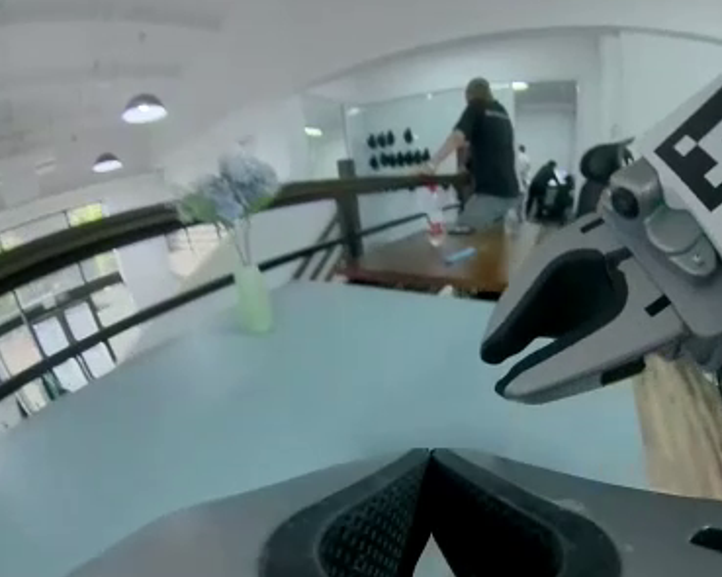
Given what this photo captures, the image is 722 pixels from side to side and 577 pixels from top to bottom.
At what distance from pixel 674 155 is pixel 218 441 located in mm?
443

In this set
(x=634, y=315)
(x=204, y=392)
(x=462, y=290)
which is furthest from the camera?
(x=462, y=290)

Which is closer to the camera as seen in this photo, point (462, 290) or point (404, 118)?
point (462, 290)

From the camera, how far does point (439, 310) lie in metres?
0.540

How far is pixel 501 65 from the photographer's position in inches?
120.07

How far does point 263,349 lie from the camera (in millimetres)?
495

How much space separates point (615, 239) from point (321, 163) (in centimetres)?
524.0

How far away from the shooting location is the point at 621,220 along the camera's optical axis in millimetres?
116

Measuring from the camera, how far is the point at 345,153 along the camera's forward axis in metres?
4.940

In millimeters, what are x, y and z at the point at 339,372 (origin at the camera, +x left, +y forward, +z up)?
(31, 401, -115)

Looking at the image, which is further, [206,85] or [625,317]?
[206,85]

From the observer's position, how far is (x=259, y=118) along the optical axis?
3807 mm

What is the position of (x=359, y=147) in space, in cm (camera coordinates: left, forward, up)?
(9.5, 500.6, 247.1)

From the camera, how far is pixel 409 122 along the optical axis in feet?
14.619

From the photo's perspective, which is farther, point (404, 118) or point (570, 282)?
point (404, 118)

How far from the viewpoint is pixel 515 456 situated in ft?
0.724

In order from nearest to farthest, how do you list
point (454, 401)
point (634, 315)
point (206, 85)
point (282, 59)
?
1. point (634, 315)
2. point (454, 401)
3. point (282, 59)
4. point (206, 85)

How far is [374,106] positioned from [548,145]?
2.931 metres

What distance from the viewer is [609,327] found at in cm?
11.0

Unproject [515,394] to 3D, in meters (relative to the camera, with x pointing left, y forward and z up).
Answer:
(-0.080, 0.135, -0.056)

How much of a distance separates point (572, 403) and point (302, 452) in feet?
0.967

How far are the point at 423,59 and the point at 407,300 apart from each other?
3.391 m
